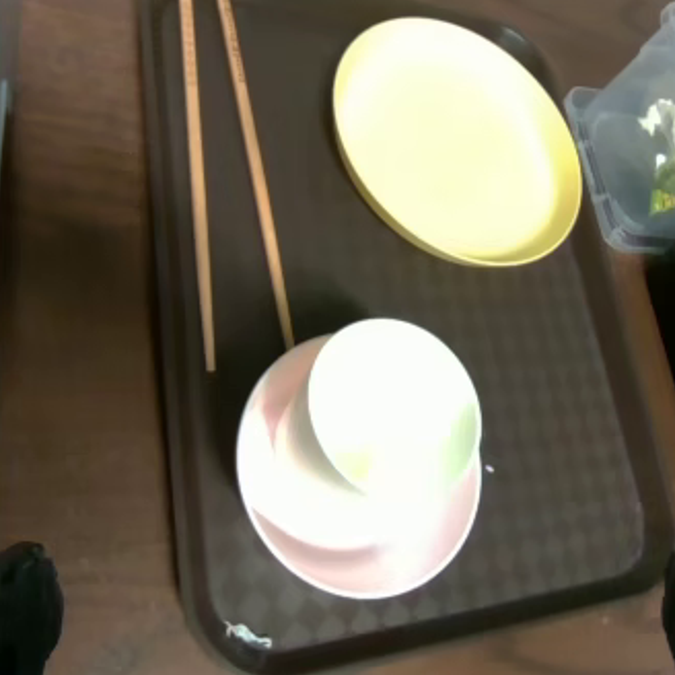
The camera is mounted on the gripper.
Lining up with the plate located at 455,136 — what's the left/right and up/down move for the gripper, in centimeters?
right: 6.6 centimetres / up: 0.2 centimetres
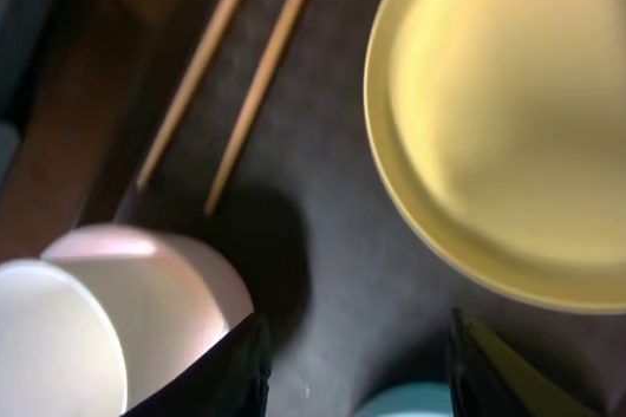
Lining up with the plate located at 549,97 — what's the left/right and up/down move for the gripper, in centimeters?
right: 8.8 centimetres / up: 4.3 centimetres
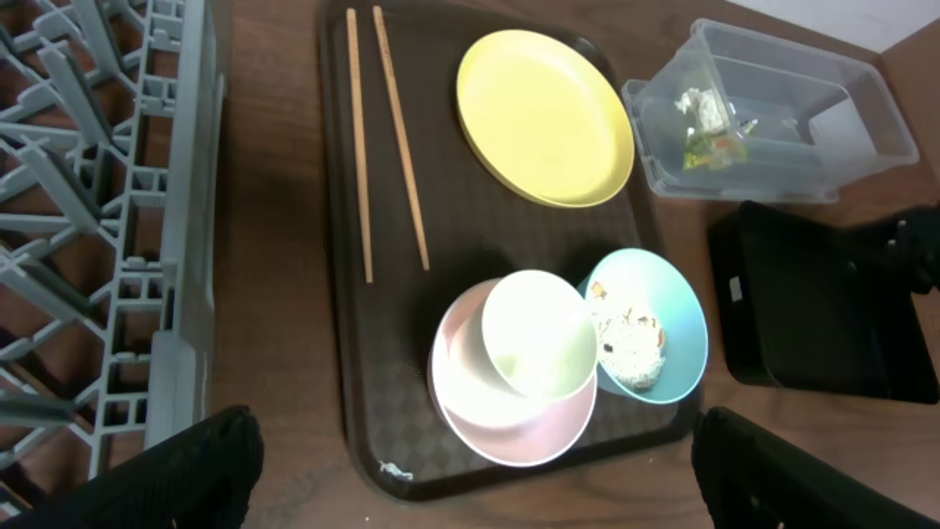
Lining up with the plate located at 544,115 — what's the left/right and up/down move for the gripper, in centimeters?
right: 6.6 centimetres / up: 0.2 centimetres
